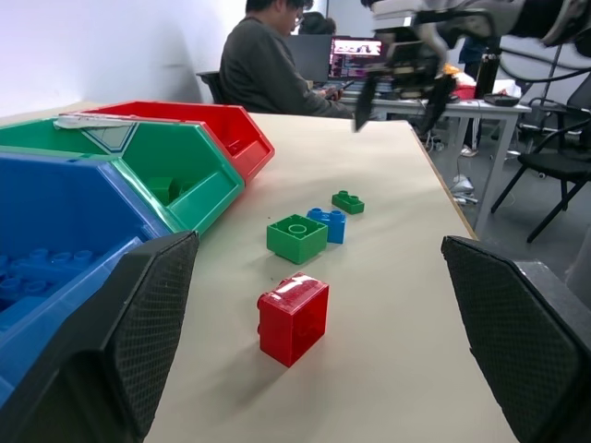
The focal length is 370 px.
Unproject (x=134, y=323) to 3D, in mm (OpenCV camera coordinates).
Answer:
(-27, 17, 62)

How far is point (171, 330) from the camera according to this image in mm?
79

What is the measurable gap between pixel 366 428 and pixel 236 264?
14.7 centimetres

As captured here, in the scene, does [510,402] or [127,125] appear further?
[127,125]

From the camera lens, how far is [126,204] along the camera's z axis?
0.632 feet

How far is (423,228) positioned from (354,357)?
17.6 cm

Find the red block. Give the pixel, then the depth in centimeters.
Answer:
(292, 318), 16.7 centimeters

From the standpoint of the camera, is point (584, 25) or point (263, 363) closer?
point (263, 363)

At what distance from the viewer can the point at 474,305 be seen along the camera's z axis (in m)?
0.085

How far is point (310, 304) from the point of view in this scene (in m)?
0.176

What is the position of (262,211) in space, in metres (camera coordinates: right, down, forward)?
(-0.029, -0.010, 0.345)

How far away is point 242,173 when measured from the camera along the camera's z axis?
1.088 feet

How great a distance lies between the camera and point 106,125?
315 millimetres

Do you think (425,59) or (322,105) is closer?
(425,59)

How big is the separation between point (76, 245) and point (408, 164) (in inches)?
16.20

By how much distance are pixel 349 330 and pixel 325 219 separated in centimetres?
11.4

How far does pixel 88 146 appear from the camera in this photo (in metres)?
0.320

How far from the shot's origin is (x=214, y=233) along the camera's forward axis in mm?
302

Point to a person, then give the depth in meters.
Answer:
[268,64], 1.037 meters
